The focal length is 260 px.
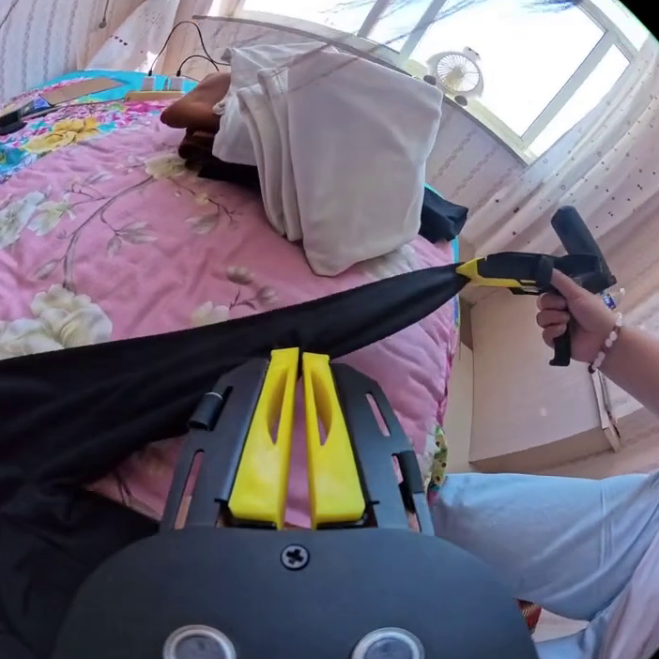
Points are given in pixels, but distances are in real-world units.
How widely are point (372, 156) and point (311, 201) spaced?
136 mm

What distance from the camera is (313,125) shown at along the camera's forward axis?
1.128ft

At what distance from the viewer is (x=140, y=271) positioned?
0.332m

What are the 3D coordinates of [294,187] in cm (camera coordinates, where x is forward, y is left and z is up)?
(42.5, 5.7, 24.9)

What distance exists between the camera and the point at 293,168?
1.293ft

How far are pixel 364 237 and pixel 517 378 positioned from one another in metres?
1.634

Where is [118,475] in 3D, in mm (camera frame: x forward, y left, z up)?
(200, 228, -156)

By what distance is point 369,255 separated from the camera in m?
0.522

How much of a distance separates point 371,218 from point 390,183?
0.262 ft

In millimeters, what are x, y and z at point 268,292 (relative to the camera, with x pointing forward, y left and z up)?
(408, 96, 59)

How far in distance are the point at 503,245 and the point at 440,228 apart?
130.7 centimetres

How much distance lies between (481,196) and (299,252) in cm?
183.5

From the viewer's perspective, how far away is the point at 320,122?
34.2cm

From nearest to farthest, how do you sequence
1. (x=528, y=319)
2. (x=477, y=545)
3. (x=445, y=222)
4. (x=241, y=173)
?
(x=477, y=545) → (x=241, y=173) → (x=445, y=222) → (x=528, y=319)

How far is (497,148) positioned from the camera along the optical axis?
53.70 inches

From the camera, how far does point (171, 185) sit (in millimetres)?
447

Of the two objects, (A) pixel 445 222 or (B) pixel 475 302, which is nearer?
(A) pixel 445 222

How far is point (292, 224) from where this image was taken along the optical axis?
0.470 metres

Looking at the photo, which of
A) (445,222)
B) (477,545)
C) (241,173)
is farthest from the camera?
(445,222)

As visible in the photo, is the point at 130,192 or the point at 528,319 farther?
the point at 528,319

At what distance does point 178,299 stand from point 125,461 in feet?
0.744

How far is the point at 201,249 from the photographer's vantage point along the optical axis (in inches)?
15.81

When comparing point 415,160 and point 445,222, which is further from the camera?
point 445,222
